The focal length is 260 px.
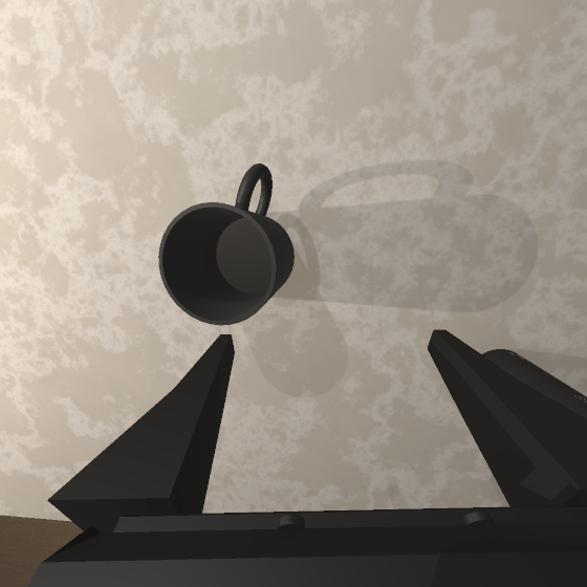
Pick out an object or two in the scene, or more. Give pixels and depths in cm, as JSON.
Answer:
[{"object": "mug", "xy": [226, 256], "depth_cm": 27.5}]

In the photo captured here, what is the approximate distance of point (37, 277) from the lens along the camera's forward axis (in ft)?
1.039

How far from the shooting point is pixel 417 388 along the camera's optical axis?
0.283m

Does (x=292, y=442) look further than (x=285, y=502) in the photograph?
No

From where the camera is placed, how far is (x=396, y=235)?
0.829 feet

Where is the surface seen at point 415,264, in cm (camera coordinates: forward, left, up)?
(25.6, -12.0, 2.8)

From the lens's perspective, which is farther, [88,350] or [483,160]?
[88,350]

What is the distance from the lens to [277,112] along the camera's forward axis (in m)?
0.244

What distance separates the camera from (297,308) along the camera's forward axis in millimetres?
282

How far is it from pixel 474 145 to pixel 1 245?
20.58 inches

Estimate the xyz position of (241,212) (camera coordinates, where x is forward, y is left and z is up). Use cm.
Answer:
(17.2, 3.4, 5.4)

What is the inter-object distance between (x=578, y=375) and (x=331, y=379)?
0.242m

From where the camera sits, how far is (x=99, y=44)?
25.1 cm

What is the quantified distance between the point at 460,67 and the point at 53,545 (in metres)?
2.627

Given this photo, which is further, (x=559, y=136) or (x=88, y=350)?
(x=88, y=350)

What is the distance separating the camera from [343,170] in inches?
9.71

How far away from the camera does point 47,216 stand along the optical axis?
11.72 inches

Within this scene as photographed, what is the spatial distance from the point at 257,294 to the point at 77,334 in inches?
9.58
